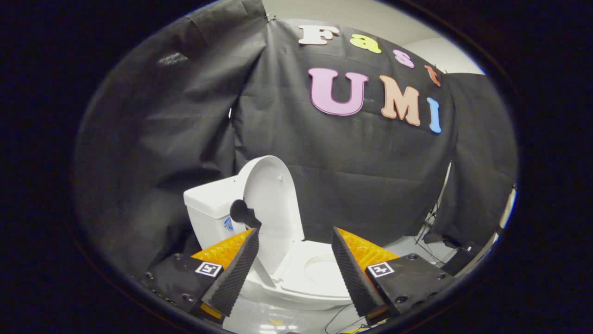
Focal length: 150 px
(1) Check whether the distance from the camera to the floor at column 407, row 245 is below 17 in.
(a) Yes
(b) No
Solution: (b) No
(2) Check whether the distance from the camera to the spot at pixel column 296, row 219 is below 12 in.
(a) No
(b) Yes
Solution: (a) No
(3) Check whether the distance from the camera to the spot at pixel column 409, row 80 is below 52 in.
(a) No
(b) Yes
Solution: (b) Yes
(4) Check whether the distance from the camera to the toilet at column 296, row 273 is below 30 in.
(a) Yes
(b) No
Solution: (a) Yes
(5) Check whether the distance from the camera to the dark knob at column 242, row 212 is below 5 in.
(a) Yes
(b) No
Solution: (b) No
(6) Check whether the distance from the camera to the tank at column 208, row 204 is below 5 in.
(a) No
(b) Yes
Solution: (a) No
